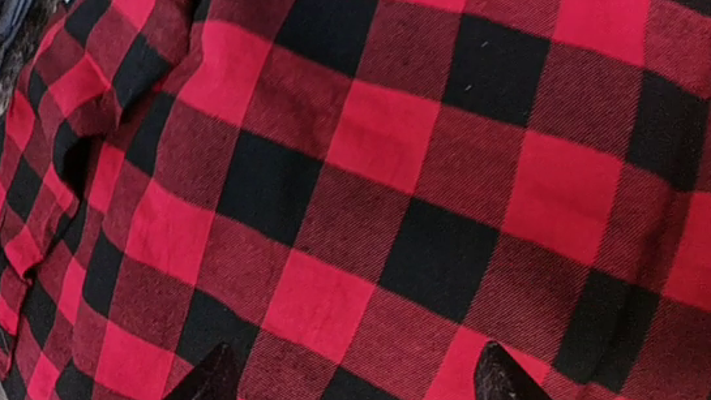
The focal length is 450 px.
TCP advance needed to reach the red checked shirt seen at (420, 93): 11.3 centimeters
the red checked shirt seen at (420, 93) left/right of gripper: Right
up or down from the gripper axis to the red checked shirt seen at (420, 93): Up
